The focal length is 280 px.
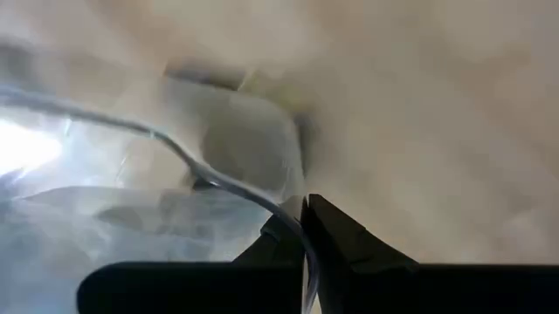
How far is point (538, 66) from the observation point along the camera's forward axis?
0.817ft

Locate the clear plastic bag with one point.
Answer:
(131,205)

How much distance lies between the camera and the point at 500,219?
0.28m

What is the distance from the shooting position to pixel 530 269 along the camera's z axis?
1.37 inches

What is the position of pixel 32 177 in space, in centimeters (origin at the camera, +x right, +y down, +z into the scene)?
(-23.1, 1.7, 25.9)

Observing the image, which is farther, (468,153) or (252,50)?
(252,50)

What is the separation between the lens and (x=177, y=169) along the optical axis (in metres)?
0.24

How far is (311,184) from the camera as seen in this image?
33.3 cm

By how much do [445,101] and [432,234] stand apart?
0.455 feet

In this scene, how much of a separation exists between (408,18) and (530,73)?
11.9 centimetres

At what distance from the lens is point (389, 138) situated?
29.9cm

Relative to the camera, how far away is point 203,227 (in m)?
0.24

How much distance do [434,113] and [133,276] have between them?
1.006ft

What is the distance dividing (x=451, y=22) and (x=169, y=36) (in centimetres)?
31.1

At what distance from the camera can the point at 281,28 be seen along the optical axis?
31.7 cm

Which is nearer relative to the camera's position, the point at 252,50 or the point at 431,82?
the point at 431,82

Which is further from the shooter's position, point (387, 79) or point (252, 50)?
point (252, 50)

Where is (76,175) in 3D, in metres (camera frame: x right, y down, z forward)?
(-0.184, 0.015, 0.251)
